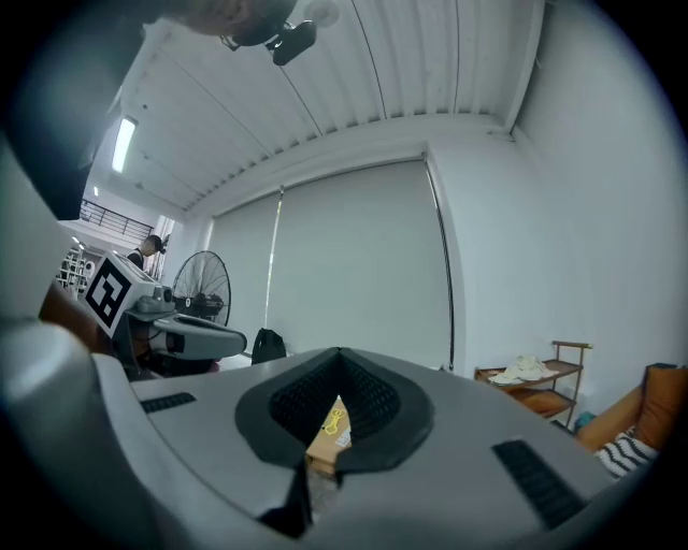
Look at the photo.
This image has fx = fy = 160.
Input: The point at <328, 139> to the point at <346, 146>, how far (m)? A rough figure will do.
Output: 0.3 m
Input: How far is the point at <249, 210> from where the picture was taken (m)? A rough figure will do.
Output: 2.2 m
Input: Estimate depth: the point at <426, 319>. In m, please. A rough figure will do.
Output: 1.2 m
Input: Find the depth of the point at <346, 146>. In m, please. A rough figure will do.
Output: 1.5 m
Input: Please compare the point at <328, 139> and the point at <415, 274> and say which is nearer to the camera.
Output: The point at <415, 274>
